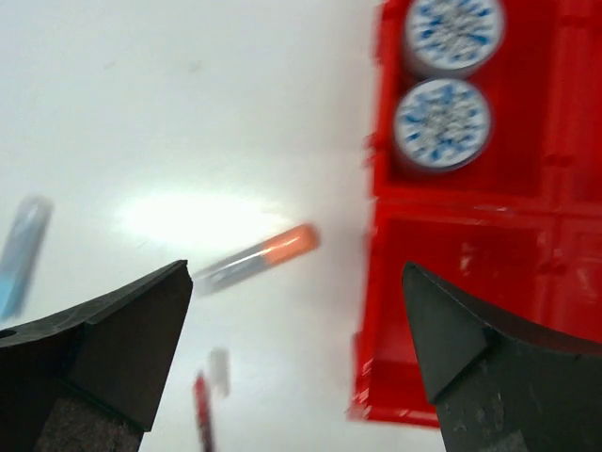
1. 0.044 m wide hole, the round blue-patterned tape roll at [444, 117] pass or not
No
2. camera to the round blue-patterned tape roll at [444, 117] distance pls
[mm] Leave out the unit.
246
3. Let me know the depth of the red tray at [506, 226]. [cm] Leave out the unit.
23.7
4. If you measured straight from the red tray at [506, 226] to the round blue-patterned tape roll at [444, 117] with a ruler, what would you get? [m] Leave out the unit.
0.082
